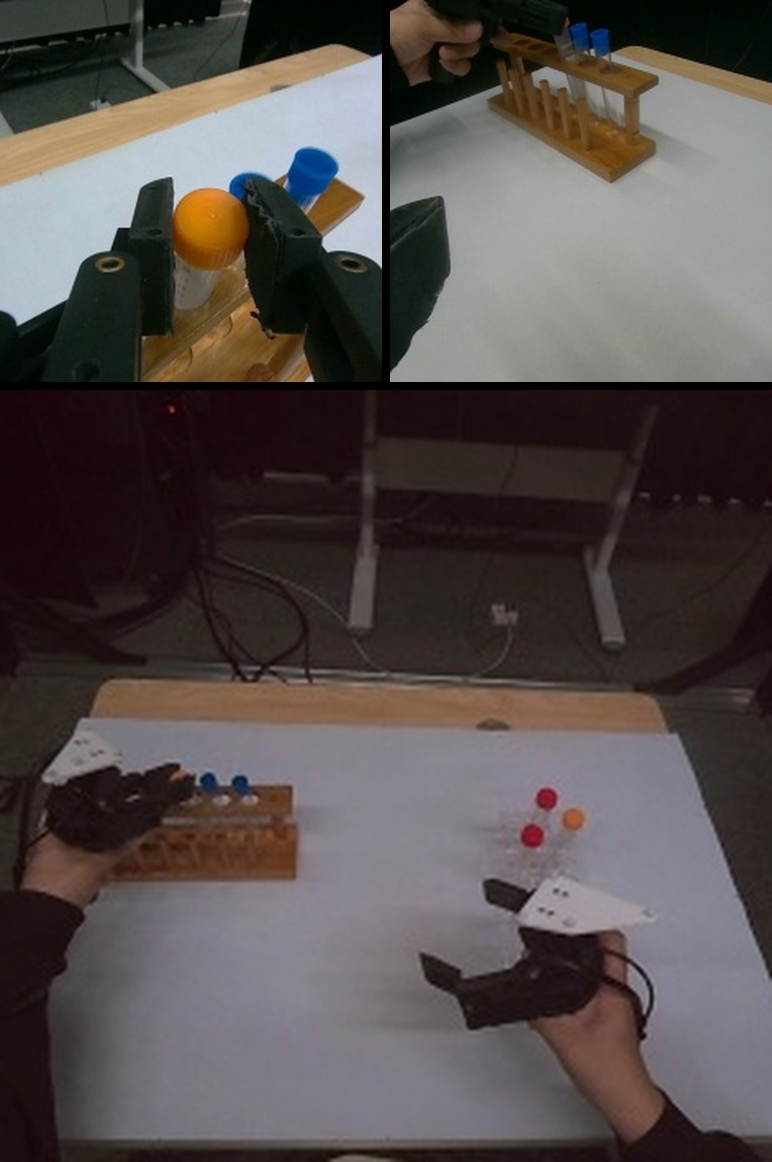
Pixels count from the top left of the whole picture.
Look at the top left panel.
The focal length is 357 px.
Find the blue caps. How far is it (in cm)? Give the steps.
Position in the image: (310, 169)
Edge pixels: (291, 165), (327, 184)
Size in the image = √((327 - 291)² + (184 - 165)²) = 41 px
Actual size ≈ 1.4 cm
Depth = focal length · actual size / size in the image = 357 · 1.4 / 41 = 12.2 cm
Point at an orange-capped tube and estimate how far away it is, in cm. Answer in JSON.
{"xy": [209, 230], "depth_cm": 8.4}
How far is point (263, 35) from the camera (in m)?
1.43
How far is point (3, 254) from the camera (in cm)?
23.3
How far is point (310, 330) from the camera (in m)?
0.07
